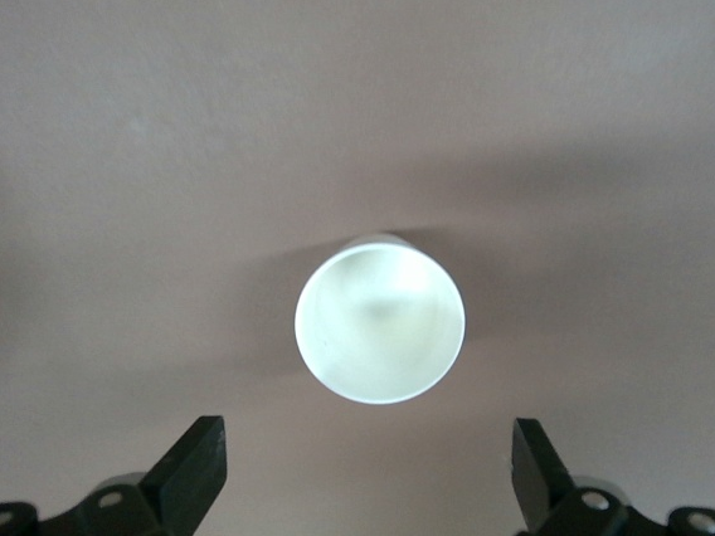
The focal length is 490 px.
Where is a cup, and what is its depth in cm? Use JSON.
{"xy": [382, 320], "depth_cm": 30.7}
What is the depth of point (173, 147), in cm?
27.5
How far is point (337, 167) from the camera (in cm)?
28.5
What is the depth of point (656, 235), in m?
0.310
